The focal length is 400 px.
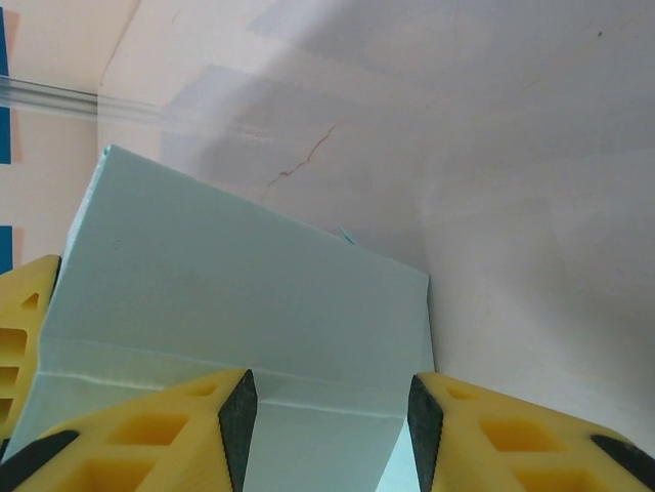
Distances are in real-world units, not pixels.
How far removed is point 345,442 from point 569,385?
0.202 feet

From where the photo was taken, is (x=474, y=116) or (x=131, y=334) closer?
(x=131, y=334)

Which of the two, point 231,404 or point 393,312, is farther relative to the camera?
point 393,312

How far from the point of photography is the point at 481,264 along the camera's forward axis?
11.9 centimetres

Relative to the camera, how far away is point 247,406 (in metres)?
0.089

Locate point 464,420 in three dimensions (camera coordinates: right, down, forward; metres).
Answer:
(0.024, 0.030, 0.068)

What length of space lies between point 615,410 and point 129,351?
0.110 metres

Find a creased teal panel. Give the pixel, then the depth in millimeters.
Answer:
(247,296), 97 millimeters

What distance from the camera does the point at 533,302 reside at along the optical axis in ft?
0.351

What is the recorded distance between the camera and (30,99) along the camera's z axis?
0.702m

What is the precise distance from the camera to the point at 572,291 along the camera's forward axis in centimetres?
9.9

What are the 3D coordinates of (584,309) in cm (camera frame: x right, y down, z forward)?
(6.3, 1.5, 9.7)

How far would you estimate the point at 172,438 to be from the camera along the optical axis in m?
0.072

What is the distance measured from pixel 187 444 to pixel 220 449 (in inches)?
0.44

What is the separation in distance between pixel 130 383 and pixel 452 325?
3.64 inches

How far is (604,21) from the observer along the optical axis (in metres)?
0.093

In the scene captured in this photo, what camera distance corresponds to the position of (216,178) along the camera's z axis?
28.2cm

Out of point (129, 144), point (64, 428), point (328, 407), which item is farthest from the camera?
point (129, 144)
